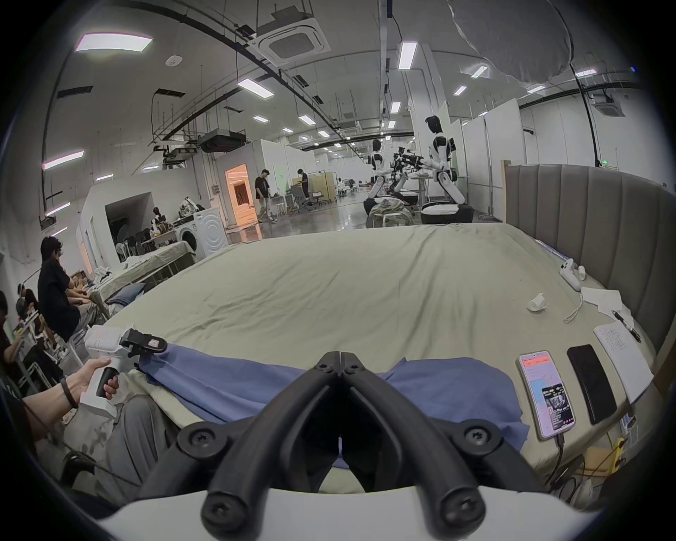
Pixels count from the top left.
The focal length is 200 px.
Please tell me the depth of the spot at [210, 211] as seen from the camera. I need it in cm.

256.7 cm

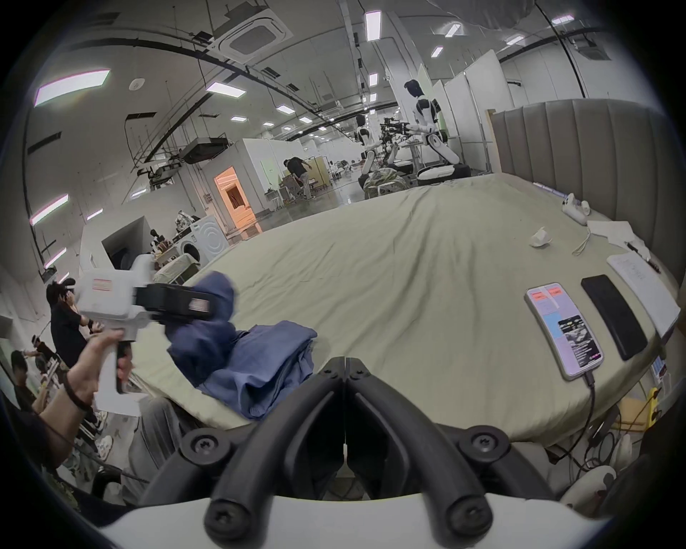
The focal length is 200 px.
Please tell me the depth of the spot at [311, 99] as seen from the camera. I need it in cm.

618.9 cm

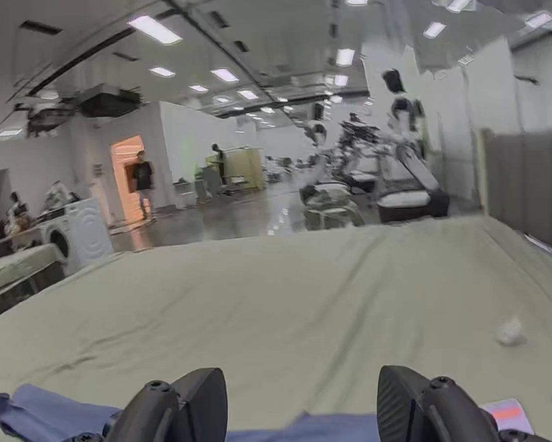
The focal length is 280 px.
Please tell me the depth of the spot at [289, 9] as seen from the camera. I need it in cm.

624.1 cm

